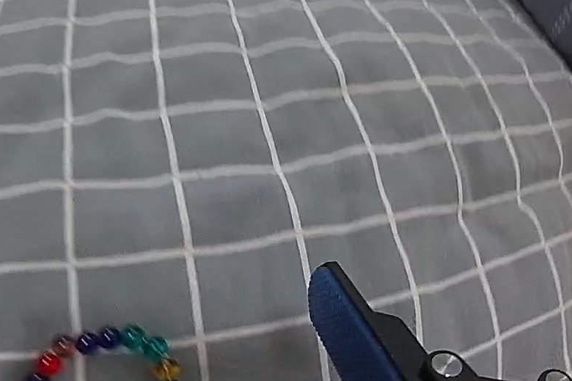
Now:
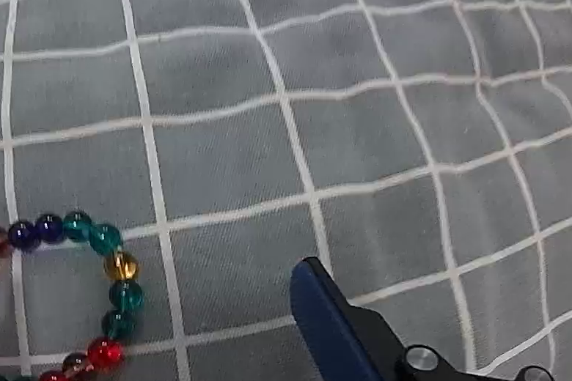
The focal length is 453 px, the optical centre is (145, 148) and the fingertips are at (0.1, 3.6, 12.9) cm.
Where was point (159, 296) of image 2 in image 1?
out of view
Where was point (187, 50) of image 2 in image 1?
[222, 190]
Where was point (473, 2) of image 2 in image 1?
[463, 134]
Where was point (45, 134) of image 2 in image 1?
[104, 259]
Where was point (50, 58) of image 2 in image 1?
[105, 189]
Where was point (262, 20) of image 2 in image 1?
[284, 158]
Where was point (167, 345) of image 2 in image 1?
out of view
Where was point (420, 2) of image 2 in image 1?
[417, 139]
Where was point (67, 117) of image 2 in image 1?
[122, 245]
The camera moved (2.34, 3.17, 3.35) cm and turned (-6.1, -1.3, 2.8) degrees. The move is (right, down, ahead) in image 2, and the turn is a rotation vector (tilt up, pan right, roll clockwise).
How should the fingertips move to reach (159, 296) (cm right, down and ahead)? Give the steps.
In image 1: out of view, so can't triangulate
Depth ≈ 13.2 cm
Right of the camera ≈ 0.4 cm
Down from the camera ≈ 4.5 cm
From the fingertips = (right, down, depth) - fingertips = (0.4, 4.5, 13.2) - (0.1, 3.6, 12.9) = (0.3, 0.9, 0.3) cm
Between the fingers? yes
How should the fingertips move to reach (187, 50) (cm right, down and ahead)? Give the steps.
In image 1: (222, 190)
Lens distortion: small
Without the rotation = (222, 190) rotated by (6.1, 1.3, -2.8) degrees = (233, 138)
Shift in y = 138 - 50 = 88 px
Pixels from centre = 138 - 148 = -10 px
Depth = (focal length × move down - pixels from centre × move ahead) / shift = (453 × 3.17 - (-10) × 3.35) / 88 = (1436.01 - (-33.5)) / 88 = 1469.51 / 88 = 16.7 cm
Right of the camera = (x - centre x) × depth / focal length = (187 - 145) × 16.7 / 453 = 1.5 cm
Down from the camera = (y - centre y) × depth / focal length = (50 - 148) × 16.7 / 453 = -3.6 cm
From the fingertips = (right, down, depth) - fingertips = (1.5, -3.6, 16.7) - (0.1, 3.6, 12.9) = (1.4, -7.2, 3.8) cm
Between the fingers? no
